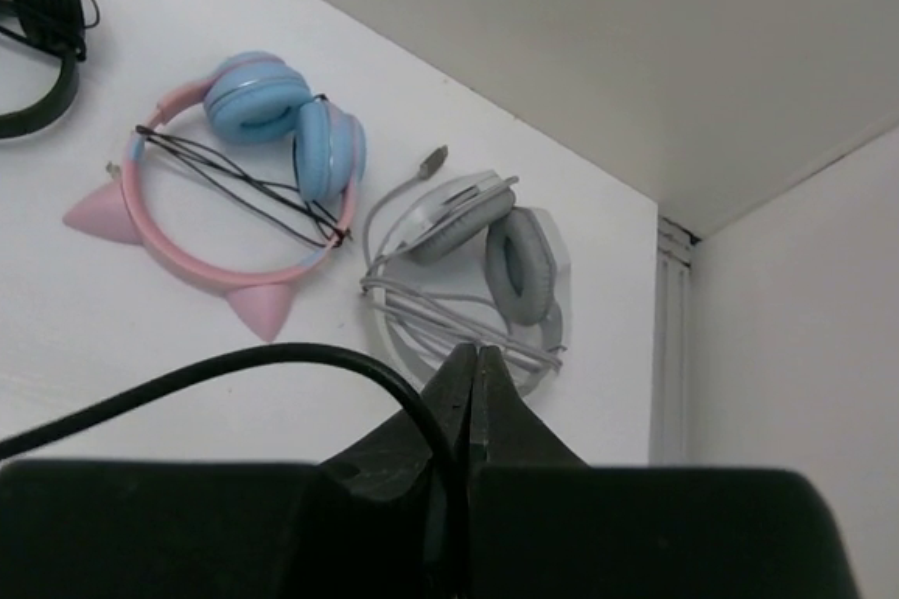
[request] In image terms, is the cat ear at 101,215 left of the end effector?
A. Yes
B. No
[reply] A.
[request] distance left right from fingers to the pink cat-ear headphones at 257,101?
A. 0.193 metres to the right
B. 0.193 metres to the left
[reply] B.
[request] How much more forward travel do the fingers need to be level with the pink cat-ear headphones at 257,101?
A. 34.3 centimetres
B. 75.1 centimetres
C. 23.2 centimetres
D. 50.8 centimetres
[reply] A.
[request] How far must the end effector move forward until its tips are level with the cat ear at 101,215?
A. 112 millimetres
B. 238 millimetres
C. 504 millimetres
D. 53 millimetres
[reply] B.
